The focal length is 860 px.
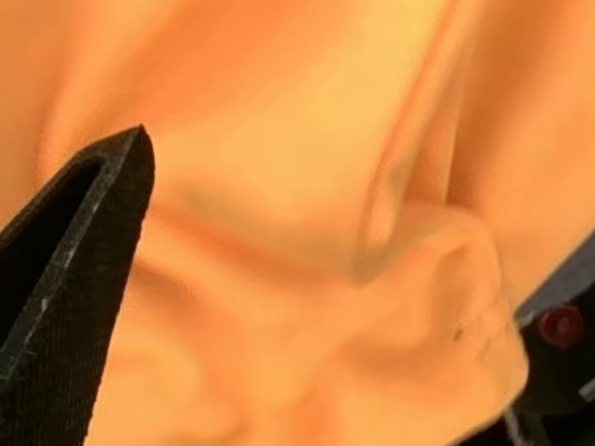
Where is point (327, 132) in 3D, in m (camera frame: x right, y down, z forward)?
(0.005, -0.013, 0.127)

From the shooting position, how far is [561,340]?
53.4cm

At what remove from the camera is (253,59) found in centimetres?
13.0

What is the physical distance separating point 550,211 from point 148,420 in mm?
82

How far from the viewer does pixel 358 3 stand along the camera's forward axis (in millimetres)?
122

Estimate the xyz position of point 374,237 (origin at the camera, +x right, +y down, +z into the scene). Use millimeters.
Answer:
(12, 2, 135)

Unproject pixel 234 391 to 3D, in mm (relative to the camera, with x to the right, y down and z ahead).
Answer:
(-11, 30, 155)

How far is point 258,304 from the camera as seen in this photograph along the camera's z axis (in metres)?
0.144

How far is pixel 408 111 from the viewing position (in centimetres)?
12.4

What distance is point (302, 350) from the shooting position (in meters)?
0.149

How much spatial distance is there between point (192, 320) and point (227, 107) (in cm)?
3.8

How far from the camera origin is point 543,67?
139 millimetres

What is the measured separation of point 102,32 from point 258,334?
2.17 inches

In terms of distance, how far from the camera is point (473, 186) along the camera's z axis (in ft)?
0.481

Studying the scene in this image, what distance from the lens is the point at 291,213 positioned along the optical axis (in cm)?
13.3

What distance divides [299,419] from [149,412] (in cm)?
2.7
